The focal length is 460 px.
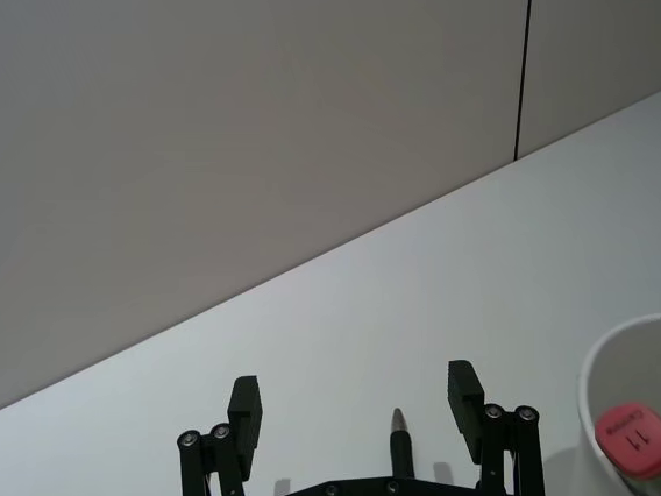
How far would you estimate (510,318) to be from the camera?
0.317 metres

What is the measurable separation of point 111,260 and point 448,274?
0.242 meters

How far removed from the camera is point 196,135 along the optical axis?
29.1cm

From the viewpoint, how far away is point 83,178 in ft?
0.882

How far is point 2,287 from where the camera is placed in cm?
27.4

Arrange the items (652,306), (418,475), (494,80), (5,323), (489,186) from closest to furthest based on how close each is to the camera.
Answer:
(418,475) < (5,323) < (652,306) < (494,80) < (489,186)

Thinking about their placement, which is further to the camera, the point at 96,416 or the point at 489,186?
the point at 489,186

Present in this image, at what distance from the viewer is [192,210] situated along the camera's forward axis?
31.3 cm

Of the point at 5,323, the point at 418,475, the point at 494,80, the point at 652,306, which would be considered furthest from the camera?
the point at 494,80

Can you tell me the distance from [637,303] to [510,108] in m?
0.211

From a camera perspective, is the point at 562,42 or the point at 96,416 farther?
the point at 562,42

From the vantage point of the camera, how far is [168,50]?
0.259 m

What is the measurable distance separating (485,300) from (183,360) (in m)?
0.218

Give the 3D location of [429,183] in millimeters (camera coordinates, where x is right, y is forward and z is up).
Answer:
(92, 422, 60)

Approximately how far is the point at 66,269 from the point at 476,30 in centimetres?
35.1

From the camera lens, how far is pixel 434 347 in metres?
0.306

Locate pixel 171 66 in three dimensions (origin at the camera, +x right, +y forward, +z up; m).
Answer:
(-0.093, 0.264, 0.106)

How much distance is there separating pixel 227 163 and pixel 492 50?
249 mm

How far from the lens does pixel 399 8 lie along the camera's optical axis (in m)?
0.321

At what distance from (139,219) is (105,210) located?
0.069ft

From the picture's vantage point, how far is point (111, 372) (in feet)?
1.054

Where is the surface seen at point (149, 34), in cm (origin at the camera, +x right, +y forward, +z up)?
(-10.1, 25.0, 11.9)

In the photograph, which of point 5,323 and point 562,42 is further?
point 562,42
